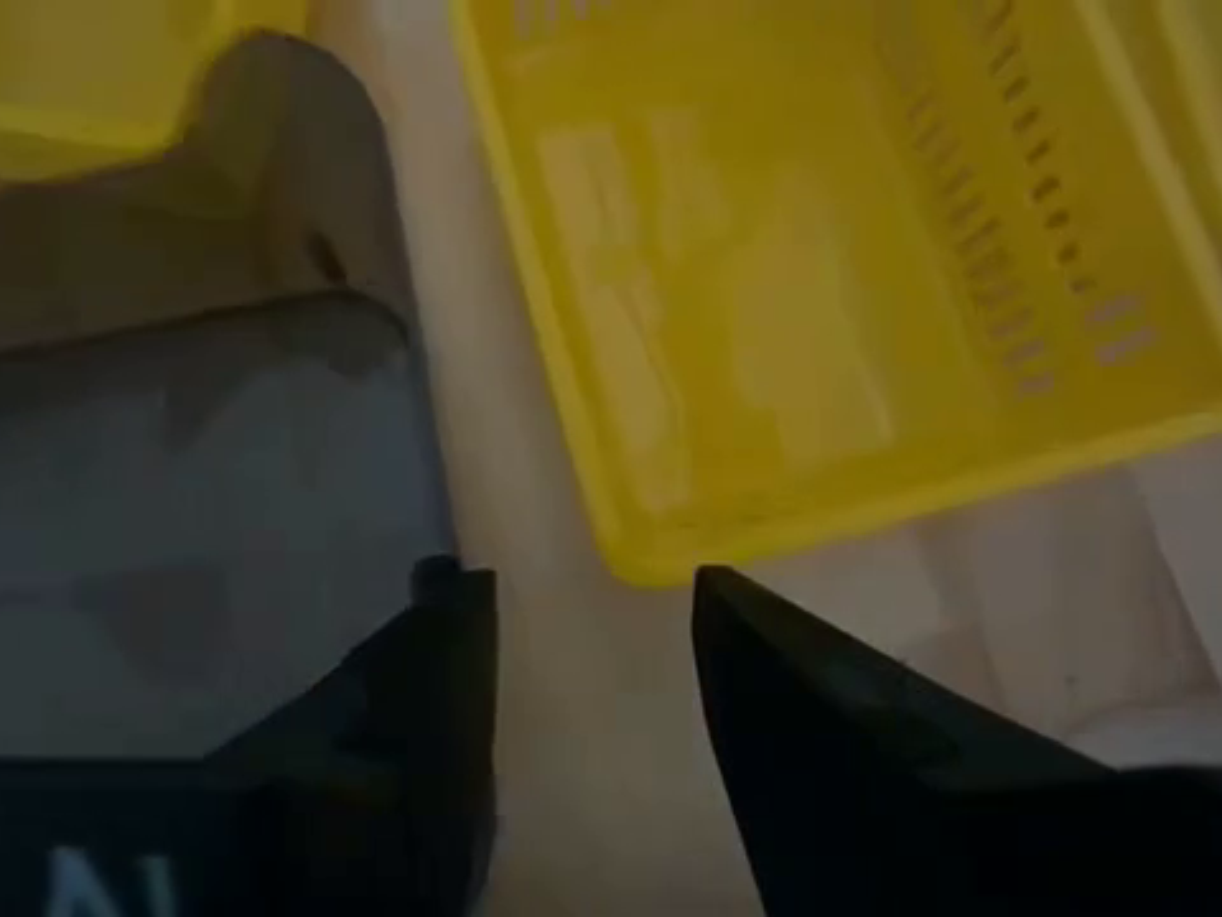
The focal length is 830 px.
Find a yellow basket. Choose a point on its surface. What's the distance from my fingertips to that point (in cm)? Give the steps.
Where the fingertips would meet: at (612, 610), depth ≈ 11.0 cm
Yellow basket: at (861, 255), depth ≈ 19.9 cm
Forward = object depth - fingertip depth = 19.9 - 11.0 = 8.9 cm
Right of the fingertips ≈ 6.9 cm
Down from the fingertips ≈ -7.0 cm
Straight-line distance = √(forward² + right² + down²) = √(8.9² + 6.9² + (-7.0)²) = 13.3 cm
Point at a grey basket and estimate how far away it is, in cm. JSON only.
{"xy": [416, 434], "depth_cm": 19.5}
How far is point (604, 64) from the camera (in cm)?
20.8
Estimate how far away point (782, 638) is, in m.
0.082
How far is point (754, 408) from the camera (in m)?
0.193
